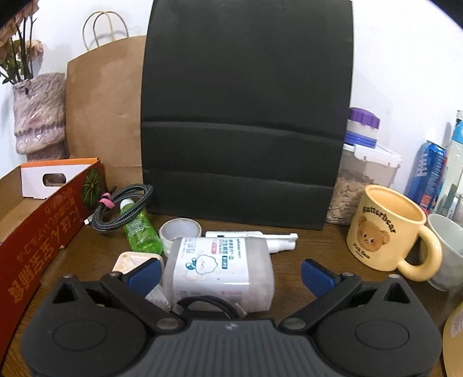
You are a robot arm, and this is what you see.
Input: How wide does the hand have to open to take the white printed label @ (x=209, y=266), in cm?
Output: ~5.7 cm
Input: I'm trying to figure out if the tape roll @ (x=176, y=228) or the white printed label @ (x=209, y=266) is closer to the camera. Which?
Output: the white printed label
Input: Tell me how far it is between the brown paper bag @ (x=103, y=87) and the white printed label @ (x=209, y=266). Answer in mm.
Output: ~330 mm
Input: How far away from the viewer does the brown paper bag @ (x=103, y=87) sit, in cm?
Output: ~26.7 cm
